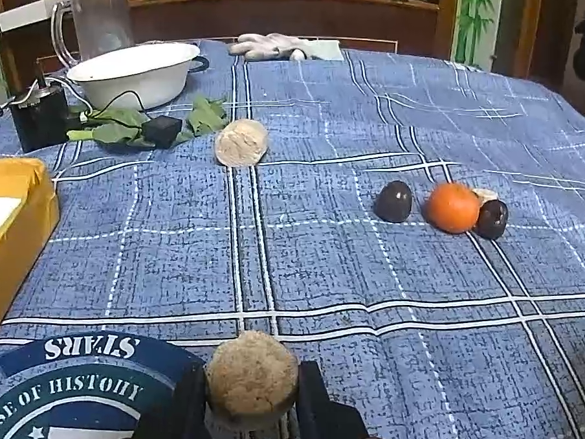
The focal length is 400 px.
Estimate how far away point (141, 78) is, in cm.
35.1
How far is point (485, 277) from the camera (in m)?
0.207
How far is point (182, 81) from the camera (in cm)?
40.1
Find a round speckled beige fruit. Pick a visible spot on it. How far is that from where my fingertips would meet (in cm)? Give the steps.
Where the fingertips would meet: at (249, 373), depth ~ 13.1 cm
Round speckled beige fruit: at (252, 373), depth ~ 11.5 cm
Forward = object depth - fingertip depth = 11.5 - 13.1 = -1.6 cm
Right of the fingertips ~ 0.1 cm
Down from the fingertips ~ -0.4 cm
Straight-line distance = sqrt(forward**2 + right**2 + down**2) = sqrt((-1.6)**2 + 0.1**2 + (-0.4)**2) = 1.7 cm
